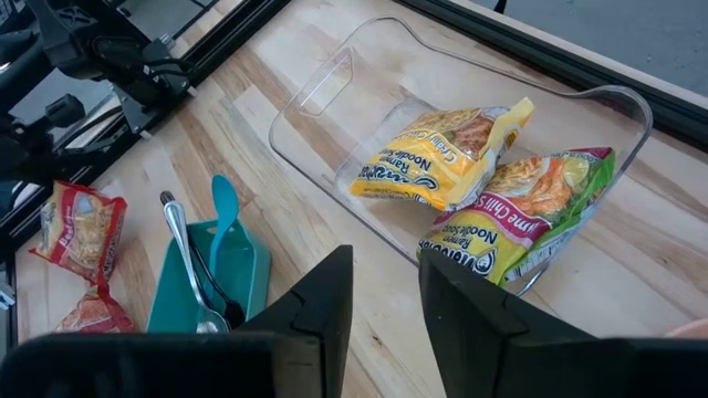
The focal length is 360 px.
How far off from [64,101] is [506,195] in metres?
0.518

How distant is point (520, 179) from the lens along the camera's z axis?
25.4 cm

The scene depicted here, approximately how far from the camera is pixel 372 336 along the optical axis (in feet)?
1.057

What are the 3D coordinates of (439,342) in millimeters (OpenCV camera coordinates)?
(21, 34, 86)

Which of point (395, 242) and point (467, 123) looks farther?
point (395, 242)

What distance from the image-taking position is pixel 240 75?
581mm

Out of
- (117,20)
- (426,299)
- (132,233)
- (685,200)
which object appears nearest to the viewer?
(426,299)

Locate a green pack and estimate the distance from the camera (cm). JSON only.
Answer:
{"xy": [520, 216], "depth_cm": 22.8}

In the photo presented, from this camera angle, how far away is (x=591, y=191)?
21.3 cm

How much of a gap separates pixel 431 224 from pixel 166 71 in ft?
1.736

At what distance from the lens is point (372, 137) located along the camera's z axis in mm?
420

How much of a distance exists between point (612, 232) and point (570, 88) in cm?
15.1

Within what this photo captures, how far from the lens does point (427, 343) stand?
0.992ft

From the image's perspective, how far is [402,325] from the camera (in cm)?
31.7

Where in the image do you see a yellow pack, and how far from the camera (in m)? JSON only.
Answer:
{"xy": [444, 166], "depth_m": 0.275}

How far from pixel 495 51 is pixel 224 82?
0.420m

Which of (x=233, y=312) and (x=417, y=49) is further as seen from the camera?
(x=417, y=49)

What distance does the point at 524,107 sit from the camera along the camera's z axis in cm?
27.1

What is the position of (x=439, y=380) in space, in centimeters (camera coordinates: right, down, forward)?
(6.9, 14.5, 28.7)
